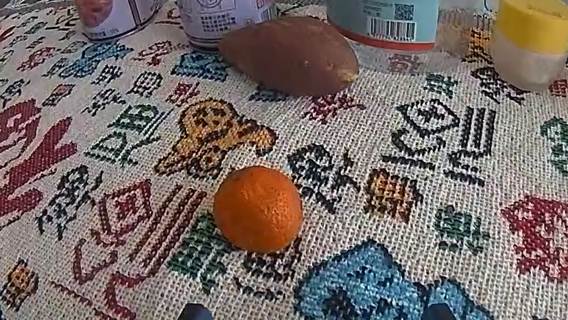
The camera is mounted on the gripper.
- If you stuck a marker halfway between the yellow lid and the mandarin at [257, 207], which side of the marker would the mandarin at [257, 207] be on, left or right?
(A) left
(B) right
- A
- With x counting up from the image's left edge, would assigning the mandarin at [257, 207]'s x to the yellow lid by mistake give an x that is too large or too small?
(A) too small
(B) too large
- A
